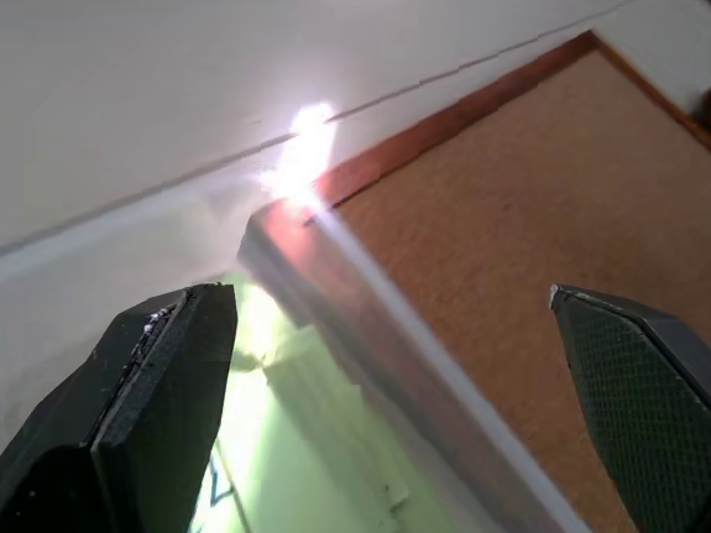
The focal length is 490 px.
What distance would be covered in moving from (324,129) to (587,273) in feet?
0.550

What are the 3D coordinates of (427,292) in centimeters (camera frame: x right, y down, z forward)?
(3.4, 1.2, 23.5)

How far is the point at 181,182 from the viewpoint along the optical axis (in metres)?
0.219

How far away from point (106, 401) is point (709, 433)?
0.246 ft

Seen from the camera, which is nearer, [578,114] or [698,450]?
[698,450]

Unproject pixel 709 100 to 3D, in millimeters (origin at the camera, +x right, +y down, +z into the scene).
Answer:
(306, -144, 425)

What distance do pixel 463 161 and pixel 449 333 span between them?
108 millimetres

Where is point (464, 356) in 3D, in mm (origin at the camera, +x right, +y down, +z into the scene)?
(50, 42, 226)

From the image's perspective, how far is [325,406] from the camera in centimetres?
19.2

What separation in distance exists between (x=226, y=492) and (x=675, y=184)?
35.7 centimetres

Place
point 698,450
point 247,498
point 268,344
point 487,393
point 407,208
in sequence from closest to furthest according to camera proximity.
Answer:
point 698,450 < point 247,498 < point 268,344 < point 487,393 < point 407,208

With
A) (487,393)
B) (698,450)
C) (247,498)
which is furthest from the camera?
(487,393)

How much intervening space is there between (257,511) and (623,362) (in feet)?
0.448

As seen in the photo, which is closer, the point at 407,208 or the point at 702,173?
the point at 407,208

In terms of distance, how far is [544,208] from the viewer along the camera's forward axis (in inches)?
11.36

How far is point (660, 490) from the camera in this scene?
70mm

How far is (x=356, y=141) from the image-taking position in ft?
0.875

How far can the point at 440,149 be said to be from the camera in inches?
11.04

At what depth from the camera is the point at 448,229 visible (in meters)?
0.256

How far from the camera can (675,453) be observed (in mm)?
67

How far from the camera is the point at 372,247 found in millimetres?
234

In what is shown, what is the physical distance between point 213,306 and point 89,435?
1.39 inches

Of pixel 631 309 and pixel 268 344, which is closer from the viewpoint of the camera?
pixel 631 309
